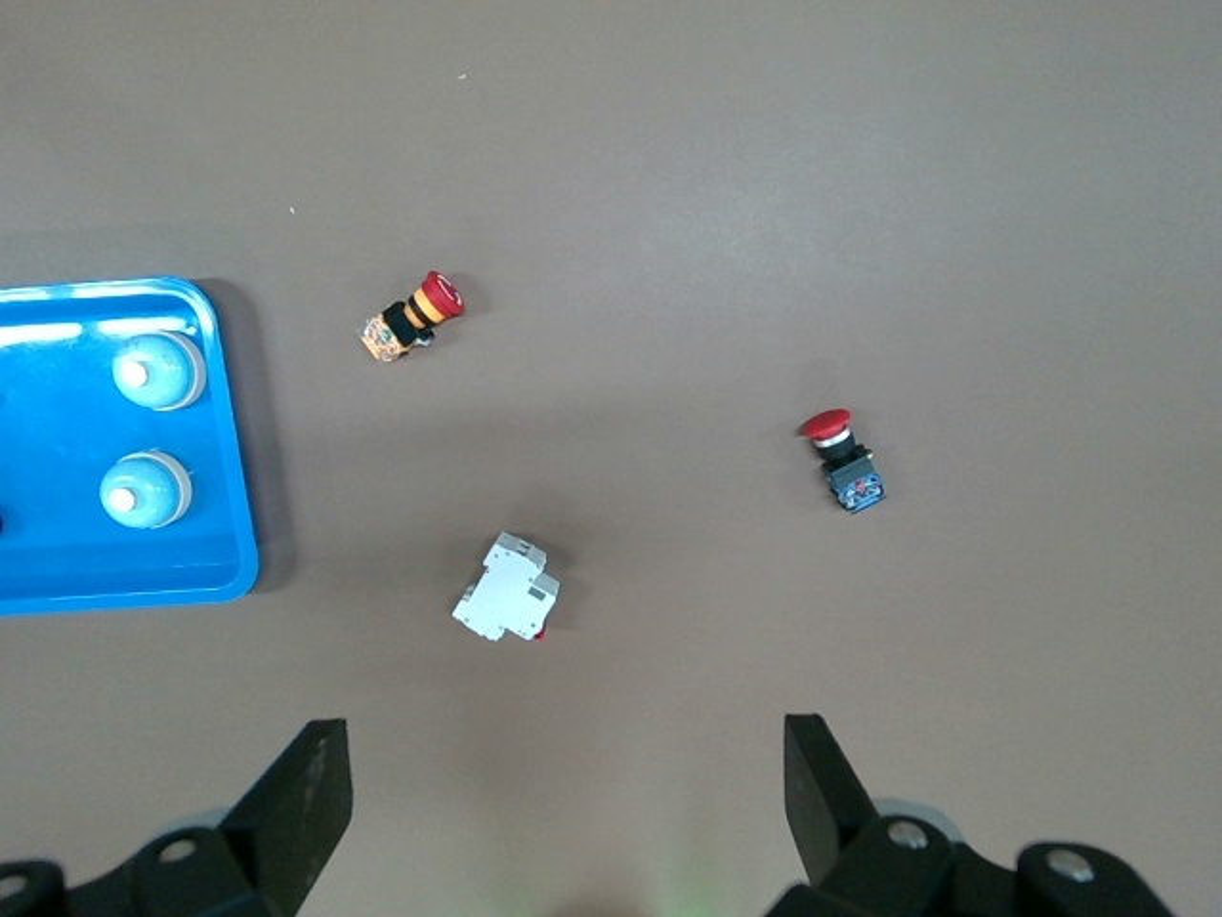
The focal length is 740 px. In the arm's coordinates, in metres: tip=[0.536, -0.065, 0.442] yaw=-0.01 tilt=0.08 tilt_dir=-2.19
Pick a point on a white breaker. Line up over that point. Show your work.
White breaker: pixel (506, 591)
Going straight down, the gripper lands at: (622, 433)
Error right in the image ≈ -0.094 m
Error up in the image ≈ -0.122 m
Image right, in the arm's axes = (cos(yaw), sin(yaw)) = (cos(-0.01), sin(-0.01)) = (1.000, -0.010)
Image up, in the arm's axes = (-sin(yaw), cos(yaw)) = (0.010, 1.000)
Move = error right × image right + error up × image up = -0.094 × (1.000, -0.010) + (-0.122) × (0.010, 1.000) = (-0.095, -0.121) m
Target = tip + move = (0.536, -0.065) + (-0.095, -0.121) = (0.441, -0.186) m
Length of the move = √((-0.095)² + (-0.121)²) = 0.154 m
Lined up before moving (within 0.02 m)? 0.154 ≥ 0.02, so no
